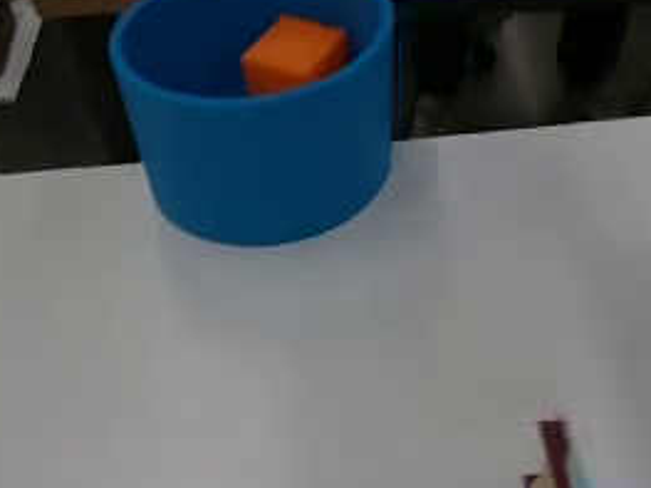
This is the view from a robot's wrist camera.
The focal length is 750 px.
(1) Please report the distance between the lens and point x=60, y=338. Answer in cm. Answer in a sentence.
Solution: From the viewpoint of this photo, point x=60, y=338 is 41.5 centimetres away.
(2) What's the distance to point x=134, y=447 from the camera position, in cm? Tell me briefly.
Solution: Point x=134, y=447 appears at a camera distance of 36.3 centimetres.
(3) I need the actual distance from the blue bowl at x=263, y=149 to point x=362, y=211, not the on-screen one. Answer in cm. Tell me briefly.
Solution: The blue bowl at x=263, y=149 and point x=362, y=211 are 8.8 centimetres apart.
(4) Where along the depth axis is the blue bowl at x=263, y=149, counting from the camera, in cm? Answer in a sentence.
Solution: In camera coordinates, the blue bowl at x=263, y=149 has a depth of 40.5 centimetres.
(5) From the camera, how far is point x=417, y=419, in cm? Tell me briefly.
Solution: From the lens, point x=417, y=419 is about 36.1 centimetres away.
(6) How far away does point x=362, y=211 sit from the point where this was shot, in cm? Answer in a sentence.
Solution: From the look of it, point x=362, y=211 is 46.5 centimetres from the camera.
